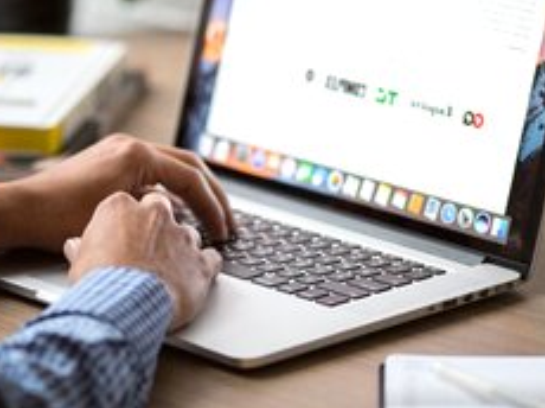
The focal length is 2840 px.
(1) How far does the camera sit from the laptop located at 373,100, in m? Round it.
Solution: 2.0 metres.
